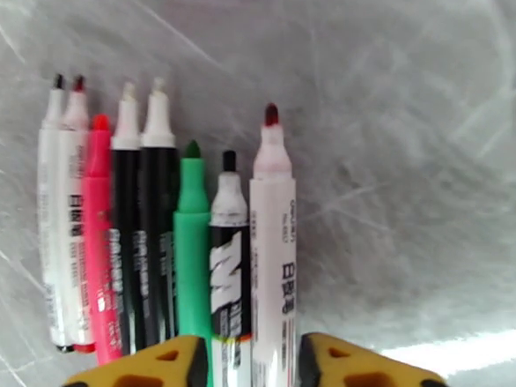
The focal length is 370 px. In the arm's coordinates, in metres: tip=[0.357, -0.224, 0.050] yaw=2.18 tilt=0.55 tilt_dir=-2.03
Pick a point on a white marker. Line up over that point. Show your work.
White marker: pixel (272, 187)
Where the gripper would land: (288, 310)
Gap right in the picture ≈ -0.006 m
Gap up in the picture ≈ 0.042 m
Picture right, in the arm's axes = (cos(yaw), sin(yaw)) = (cos(2.18), sin(2.18)) = (-0.572, 0.820)
Picture up, in the arm's axes = (-sin(yaw), cos(yaw)) = (-0.820, -0.572)
Move = gap right · picture right + gap up · picture up = -0.006 · (-0.572, 0.820) + 0.042 · (-0.820, -0.572) = (-0.031, -0.029) m
Target = tip + move = (0.357, -0.224) + (-0.031, -0.029) = (0.326, -0.253) m
Distance to move = √((-0.031)² + (-0.029)²) = 0.042 m
Lined up to begin with (within 0.02 m)? 0.042 ≥ 0.02, so no
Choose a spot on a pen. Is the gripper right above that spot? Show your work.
Pen: pixel (47, 168)
Where the gripper would land: (288, 310)
Gap right in the picture ≈ -0.109 m
Gap up in the picture ≈ 0.048 m
Picture right, in the arm's axes = (cos(yaw), sin(yaw)) = (cos(2.18), sin(2.18)) = (-0.572, 0.820)
Picture up, in the arm's axes = (-sin(yaw), cos(yaw)) = (-0.820, -0.572)
Move = gap right · picture right + gap up · picture up = -0.109 · (-0.572, 0.820) + 0.048 · (-0.820, -0.572) = (0.023, -0.117) m
Target = tip + move = (0.357, -0.224) + (0.023, -0.117) = (0.380, -0.341) m
Distance to move = √(0.023² + (-0.117)²) = 0.119 m
Lined up (within 0.02 m)? 0.119 ≥ 0.02, so no
